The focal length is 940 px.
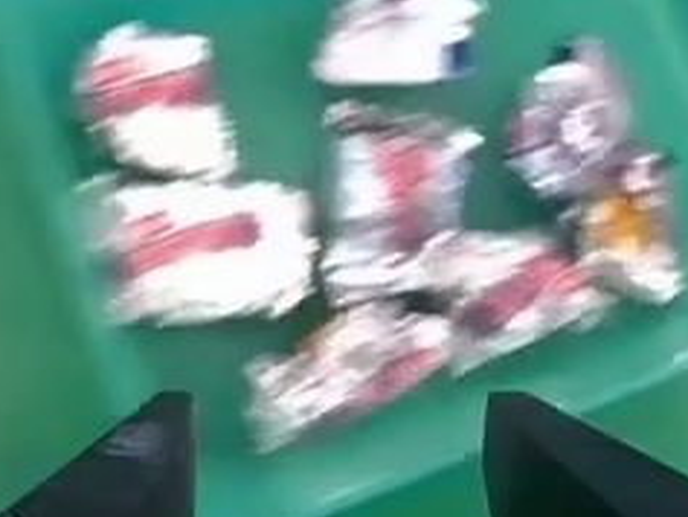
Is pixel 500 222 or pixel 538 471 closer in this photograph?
pixel 538 471

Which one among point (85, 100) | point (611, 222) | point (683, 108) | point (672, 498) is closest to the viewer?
point (672, 498)

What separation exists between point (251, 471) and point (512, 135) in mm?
105

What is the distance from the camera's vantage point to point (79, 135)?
0.732 feet

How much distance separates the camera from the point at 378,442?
0.215m

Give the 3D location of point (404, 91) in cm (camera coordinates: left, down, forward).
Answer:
(-1.5, -4.2, 24.5)

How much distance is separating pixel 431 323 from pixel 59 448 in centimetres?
9.0

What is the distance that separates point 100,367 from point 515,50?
0.135 m

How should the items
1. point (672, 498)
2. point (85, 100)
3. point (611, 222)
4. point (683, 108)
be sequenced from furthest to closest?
point (683, 108)
point (611, 222)
point (85, 100)
point (672, 498)

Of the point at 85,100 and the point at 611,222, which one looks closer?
the point at 85,100

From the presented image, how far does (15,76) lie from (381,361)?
0.355ft

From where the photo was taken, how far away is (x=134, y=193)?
0.215 m

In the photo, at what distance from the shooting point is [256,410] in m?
0.219

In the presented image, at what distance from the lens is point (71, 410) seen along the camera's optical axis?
21.4 centimetres

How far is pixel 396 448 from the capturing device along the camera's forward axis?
0.204 meters

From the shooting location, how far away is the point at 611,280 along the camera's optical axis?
9.44 inches

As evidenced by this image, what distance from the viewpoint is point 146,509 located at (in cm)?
7.4

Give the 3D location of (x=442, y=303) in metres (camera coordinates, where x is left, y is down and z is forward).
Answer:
(-0.023, 0.011, 0.224)

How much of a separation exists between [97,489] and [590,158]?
184 mm

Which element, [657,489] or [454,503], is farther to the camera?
[454,503]

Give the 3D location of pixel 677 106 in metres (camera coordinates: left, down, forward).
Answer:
(-0.089, -0.041, 0.263)

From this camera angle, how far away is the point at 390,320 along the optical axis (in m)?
0.219

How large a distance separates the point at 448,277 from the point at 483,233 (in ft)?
0.078
